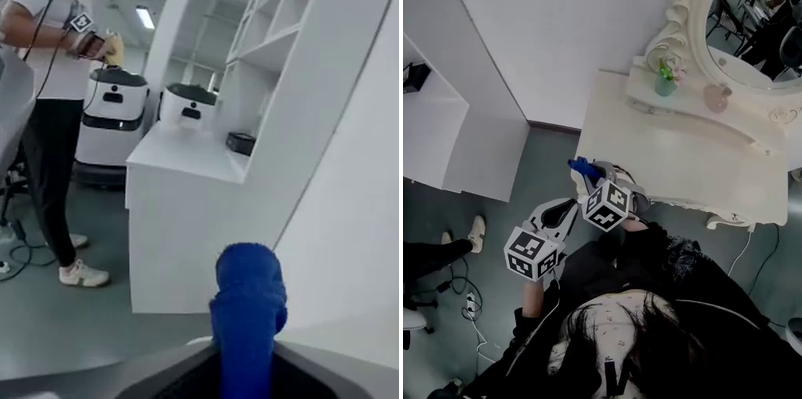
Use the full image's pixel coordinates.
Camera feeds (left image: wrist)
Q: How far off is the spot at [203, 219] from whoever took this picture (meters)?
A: 0.698 m
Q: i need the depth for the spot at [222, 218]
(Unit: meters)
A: 0.704 m
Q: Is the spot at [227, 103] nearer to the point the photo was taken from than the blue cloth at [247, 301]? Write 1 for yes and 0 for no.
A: 0
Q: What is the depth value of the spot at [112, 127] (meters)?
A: 1.735 m
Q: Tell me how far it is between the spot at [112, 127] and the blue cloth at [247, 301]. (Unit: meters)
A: 1.937 m
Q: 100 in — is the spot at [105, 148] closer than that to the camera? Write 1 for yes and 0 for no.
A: 1
